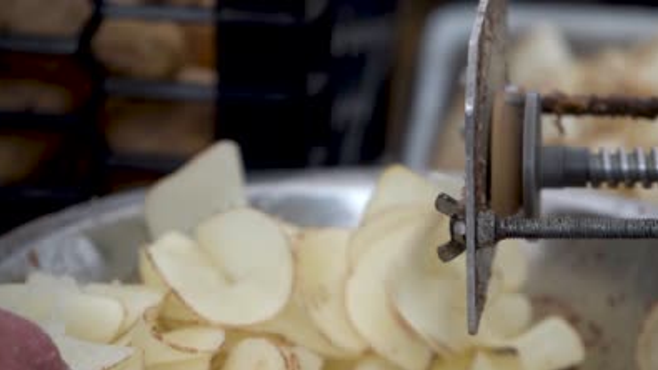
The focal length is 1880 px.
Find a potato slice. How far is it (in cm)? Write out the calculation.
Position in the image: (378, 302)
Opposite edges: (377, 242), (395, 364)
Span in the image = sqrt((395 - 377)^2 + (364 - 242)^2) = 123 px
Actual span ≈ 5.8 cm
Depth = focal length * actual span / span in the image = 1880 * 5.8 / 123 = 88.7 cm
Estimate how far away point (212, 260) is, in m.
0.917
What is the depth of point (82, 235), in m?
0.940
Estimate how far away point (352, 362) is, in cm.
90.0
